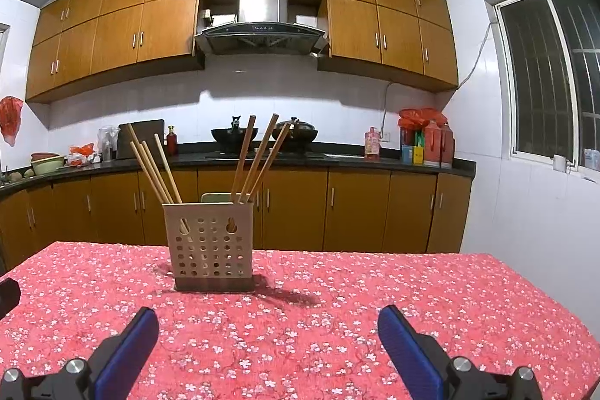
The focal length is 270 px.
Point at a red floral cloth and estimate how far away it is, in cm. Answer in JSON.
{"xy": [273, 392], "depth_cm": 23.0}
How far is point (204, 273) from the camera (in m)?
0.40
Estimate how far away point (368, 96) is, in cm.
185.3
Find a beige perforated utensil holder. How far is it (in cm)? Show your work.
Pixel: (210, 257)
Opposite edges: (169, 248), (251, 246)
Apparent span = √((251 - 169)² + (248 - 246)²) = 82 px
Real span ≈ 12.6 cm
Depth = focal length · real span / apparent span = 270 · 12.6 / 82 = 41.5 cm
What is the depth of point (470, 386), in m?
0.05
